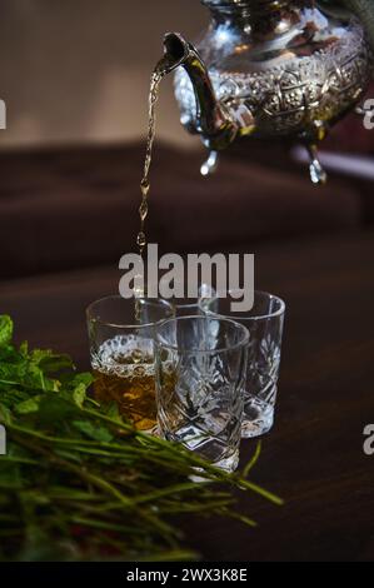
Prompt: Which is closer to where the photo was taken from, the glass rim seen at (203, 350) or the teapot spout seen at (203, 90)?
Response: The glass rim is in front.

Prompt: Which is closer to where the photo was taken from, the glass filled with tea seen at (126, 354) or point (10, 437)?
Response: Point (10, 437) is in front.

Prompt: Which is closer to where the photo was taken from, point (352, 430) or point (31, 422)?
Response: Point (31, 422) is in front.

Prompt: What's the depth of the drinking glass seen at (202, 385) in this frame? (Unit: metres)
Response: That's 0.694 m.

Prompt: How far does point (367, 432) lie from the point of view of this shot? (Unit: metres)
Response: About 0.741 m from the camera.

Prompt: How long would a straight line from the teapot spout seen at (203, 90) to the glass rim seen at (203, 350) be? (Unit: metres)
Response: ~0.192 m

